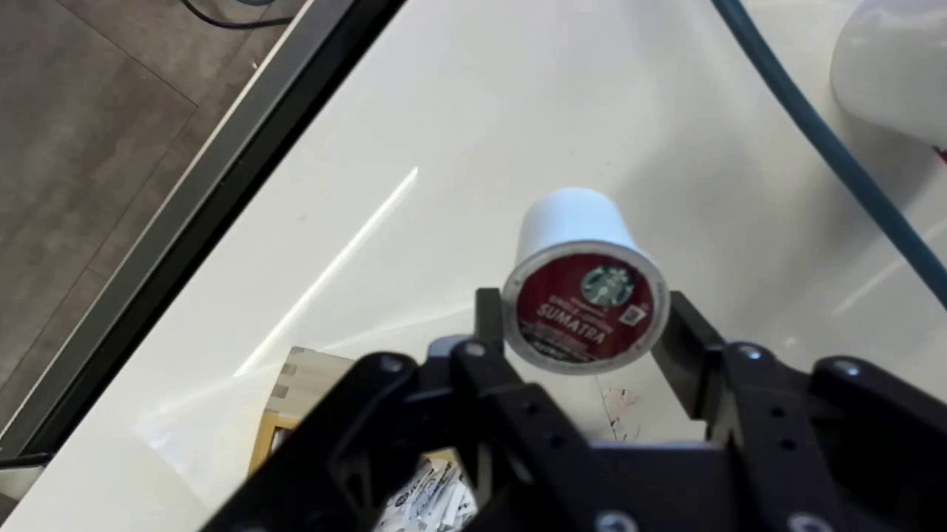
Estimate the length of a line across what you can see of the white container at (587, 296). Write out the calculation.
Real size ≈ 4.5 cm
Edges: (517, 265), (669, 308)
Size in pixels = sqrt((669 - 517)^2 + (308 - 265)^2) = 158 px
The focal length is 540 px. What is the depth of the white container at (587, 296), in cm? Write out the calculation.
Distance from the camera = focal length * real size / size in pixels = 540 * 4.5 / 158 = 15.4 cm
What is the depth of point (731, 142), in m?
0.30
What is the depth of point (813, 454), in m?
0.09
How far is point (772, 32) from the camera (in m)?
0.28
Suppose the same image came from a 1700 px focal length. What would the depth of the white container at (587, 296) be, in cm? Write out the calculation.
Distance from the camera = focal length * real size / size in pixels = 1700 * 4.5 / 158 = 48.4 cm
